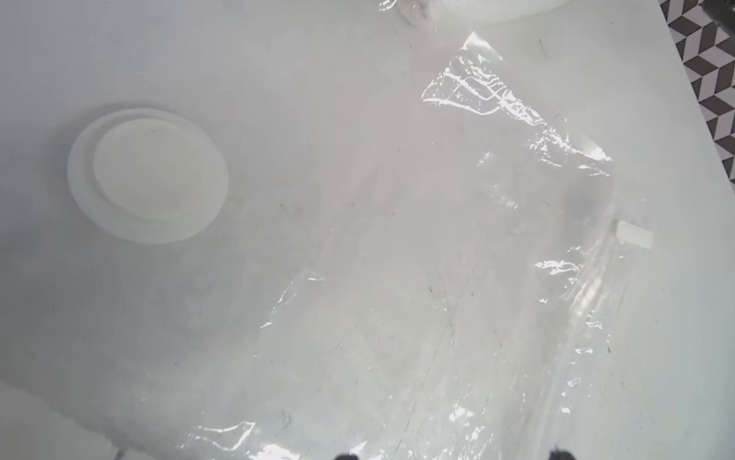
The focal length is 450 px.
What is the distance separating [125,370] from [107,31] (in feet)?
0.44

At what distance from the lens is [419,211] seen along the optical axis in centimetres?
26.1

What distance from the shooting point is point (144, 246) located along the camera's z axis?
7.75 inches

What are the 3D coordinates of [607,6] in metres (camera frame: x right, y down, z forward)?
(0.239, -0.207, 0.407)

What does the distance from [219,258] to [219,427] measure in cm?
6.5

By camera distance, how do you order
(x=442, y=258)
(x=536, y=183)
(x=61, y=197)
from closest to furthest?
1. (x=61, y=197)
2. (x=442, y=258)
3. (x=536, y=183)

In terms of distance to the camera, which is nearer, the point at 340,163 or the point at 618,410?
the point at 340,163

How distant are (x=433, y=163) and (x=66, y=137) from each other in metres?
0.18

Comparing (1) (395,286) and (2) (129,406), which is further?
(1) (395,286)

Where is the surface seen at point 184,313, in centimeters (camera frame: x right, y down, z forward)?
(-7.5, 3.2, 19.9)

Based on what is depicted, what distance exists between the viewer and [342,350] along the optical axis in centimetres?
22.9

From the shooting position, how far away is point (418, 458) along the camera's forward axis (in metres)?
0.24

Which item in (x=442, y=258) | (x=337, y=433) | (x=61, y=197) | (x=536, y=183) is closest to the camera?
(x=61, y=197)

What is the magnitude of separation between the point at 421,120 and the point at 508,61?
96 mm

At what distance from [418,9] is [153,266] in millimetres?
208

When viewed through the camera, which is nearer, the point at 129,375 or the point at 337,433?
the point at 129,375

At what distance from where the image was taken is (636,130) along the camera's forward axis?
37.5cm

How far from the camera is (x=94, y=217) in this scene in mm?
190

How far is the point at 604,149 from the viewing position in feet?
1.14

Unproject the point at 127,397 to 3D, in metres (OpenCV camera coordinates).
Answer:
(-0.091, 0.059, 0.187)

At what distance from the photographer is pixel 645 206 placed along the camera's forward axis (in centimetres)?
36.0

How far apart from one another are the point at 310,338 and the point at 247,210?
64 millimetres

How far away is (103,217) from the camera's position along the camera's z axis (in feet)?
0.63
